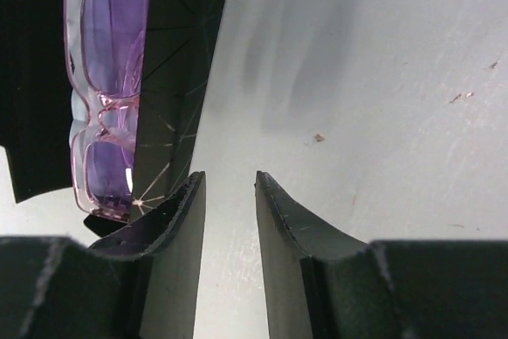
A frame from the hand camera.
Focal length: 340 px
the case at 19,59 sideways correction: left by 4 inches
